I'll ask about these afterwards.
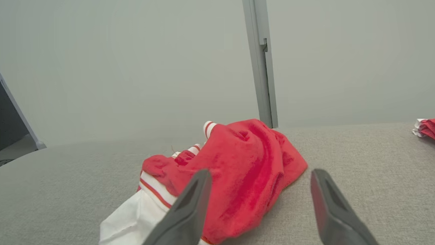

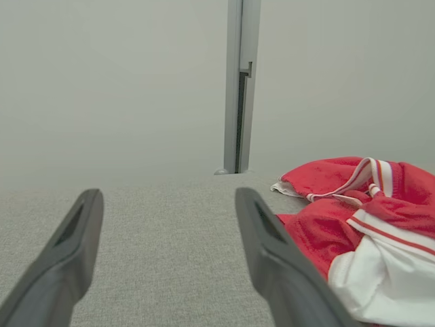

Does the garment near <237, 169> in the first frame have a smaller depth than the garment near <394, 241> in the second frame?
yes

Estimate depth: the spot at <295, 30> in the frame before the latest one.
roughly 64.6 cm

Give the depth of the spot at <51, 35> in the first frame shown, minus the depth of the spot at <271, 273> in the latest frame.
85.0 cm

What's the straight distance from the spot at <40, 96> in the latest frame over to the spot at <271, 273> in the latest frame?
roughly 77.3 cm

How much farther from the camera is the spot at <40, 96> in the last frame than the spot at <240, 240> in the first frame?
49.8 cm

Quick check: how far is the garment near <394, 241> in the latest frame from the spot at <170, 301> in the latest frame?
roughly 18.5 cm

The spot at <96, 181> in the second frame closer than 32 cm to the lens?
no

